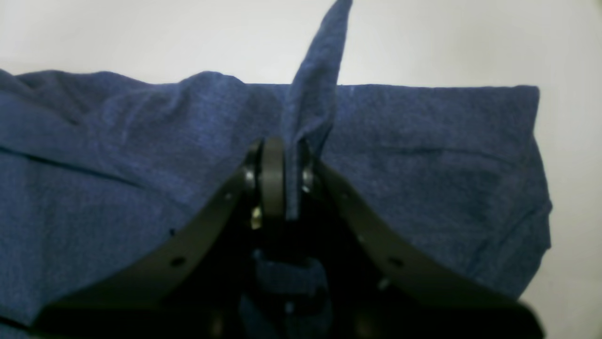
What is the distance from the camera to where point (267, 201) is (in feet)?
0.302

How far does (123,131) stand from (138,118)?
1.1 cm

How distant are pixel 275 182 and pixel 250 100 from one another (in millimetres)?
72

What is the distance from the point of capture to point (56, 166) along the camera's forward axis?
15.4 cm

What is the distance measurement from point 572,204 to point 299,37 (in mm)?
207

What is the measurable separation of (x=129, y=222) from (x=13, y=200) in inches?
2.89

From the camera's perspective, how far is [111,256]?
0.496 feet

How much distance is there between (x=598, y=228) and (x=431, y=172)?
12.2cm

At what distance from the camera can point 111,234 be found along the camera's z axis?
0.152m

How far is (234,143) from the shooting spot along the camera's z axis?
0.480 ft

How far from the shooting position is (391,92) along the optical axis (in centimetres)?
15.0

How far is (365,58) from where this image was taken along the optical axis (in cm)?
17.3

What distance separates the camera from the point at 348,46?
0.173 metres

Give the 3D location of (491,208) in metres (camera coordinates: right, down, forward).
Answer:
(0.104, 0.021, 0.140)

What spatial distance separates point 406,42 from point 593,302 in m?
0.202

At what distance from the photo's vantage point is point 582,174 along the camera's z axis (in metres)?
0.163

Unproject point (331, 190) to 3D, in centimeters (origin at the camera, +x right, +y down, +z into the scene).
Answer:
(1.0, 0.7, 8.6)

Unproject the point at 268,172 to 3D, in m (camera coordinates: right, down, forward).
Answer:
(-0.012, 0.001, 0.093)
